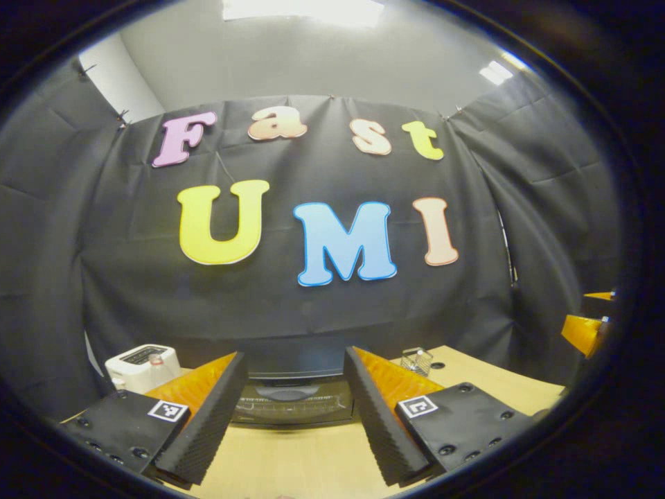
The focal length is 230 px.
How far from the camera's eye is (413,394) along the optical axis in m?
0.077

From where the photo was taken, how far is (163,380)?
287 millimetres

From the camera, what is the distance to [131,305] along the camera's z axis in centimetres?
54.9

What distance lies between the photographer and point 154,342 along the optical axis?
559 mm

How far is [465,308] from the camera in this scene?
82.1cm

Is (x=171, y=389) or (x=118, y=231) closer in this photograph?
(x=171, y=389)

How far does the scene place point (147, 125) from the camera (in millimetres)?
689

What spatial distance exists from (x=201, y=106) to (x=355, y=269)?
122.2 centimetres

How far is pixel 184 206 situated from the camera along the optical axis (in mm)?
669

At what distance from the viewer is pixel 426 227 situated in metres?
0.848

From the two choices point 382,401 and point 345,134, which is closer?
point 382,401

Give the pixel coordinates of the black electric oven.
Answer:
(292, 405)

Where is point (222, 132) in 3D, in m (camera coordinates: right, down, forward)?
(-0.464, -0.612, 0.783)

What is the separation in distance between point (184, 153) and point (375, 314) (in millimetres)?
1078

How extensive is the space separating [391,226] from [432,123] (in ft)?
3.002

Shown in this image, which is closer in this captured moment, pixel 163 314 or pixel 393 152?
pixel 163 314

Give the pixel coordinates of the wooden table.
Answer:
(303, 464)

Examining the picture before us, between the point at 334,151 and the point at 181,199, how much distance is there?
2.154 feet

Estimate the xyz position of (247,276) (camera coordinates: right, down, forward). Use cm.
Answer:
(-27.8, 10.1, 68.6)
